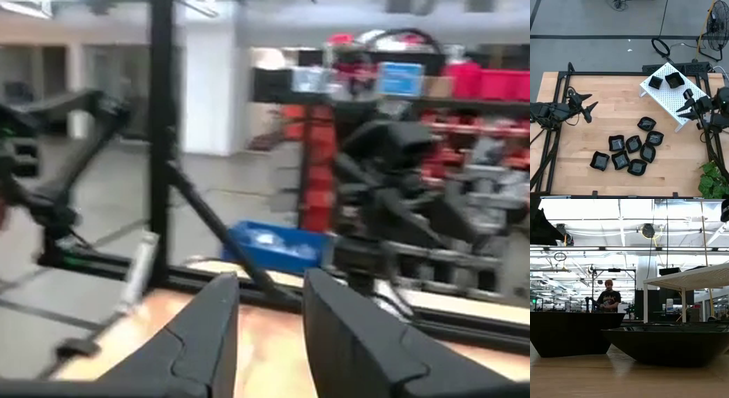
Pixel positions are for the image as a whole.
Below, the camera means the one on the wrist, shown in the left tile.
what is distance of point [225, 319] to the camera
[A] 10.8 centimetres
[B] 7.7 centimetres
B
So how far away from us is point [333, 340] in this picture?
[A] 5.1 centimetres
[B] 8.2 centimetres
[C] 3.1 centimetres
B
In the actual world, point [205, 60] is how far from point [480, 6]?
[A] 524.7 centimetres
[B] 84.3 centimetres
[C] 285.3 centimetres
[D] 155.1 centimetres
C
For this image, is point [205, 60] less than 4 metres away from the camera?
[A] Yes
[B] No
B
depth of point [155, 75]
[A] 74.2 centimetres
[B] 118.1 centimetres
A
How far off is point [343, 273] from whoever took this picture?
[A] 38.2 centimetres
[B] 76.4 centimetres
B
